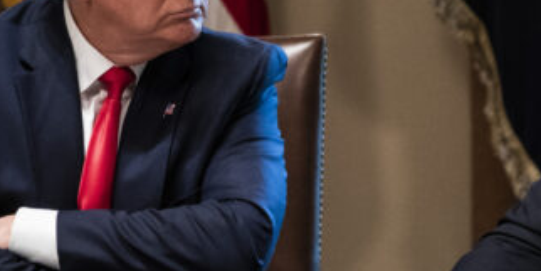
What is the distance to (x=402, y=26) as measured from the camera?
11.2 ft

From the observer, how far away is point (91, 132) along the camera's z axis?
6.69 feet

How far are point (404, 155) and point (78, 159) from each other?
160cm

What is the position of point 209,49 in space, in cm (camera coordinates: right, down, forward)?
(-10, -14, 213)

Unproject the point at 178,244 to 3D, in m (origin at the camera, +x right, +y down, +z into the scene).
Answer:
(-0.13, 0.16, 1.86)

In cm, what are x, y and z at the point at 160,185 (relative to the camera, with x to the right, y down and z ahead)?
(-17, 8, 200)

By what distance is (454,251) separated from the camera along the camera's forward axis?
347cm

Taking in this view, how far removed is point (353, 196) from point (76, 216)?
172 centimetres

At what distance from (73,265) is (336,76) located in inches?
67.2

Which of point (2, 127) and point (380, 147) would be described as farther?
point (380, 147)

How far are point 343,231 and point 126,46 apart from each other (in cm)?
158

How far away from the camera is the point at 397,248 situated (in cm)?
352

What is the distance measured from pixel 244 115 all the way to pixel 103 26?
0.26 meters

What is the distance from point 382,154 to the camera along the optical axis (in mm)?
3478

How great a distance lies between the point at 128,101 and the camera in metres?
2.08

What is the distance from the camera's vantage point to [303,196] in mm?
2183

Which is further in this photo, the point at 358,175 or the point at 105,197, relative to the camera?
the point at 358,175

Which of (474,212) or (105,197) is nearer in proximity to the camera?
(105,197)

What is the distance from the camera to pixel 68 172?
200cm

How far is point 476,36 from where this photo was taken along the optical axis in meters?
3.10

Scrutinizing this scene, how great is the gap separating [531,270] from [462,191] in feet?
5.09
